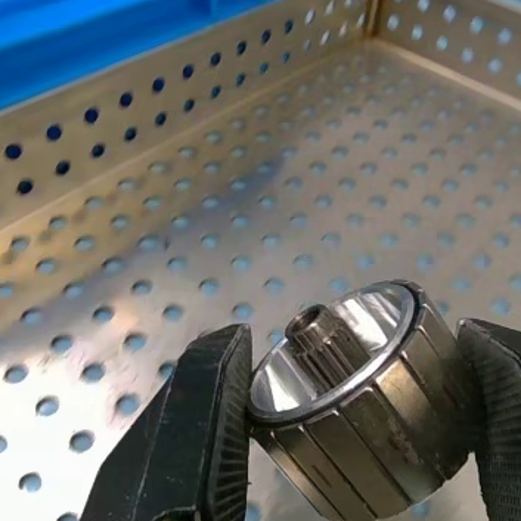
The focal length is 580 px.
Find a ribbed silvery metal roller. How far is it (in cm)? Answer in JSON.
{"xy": [365, 409], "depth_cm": 8.4}
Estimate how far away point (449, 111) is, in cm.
26.1
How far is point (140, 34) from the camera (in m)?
0.201
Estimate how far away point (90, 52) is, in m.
0.190
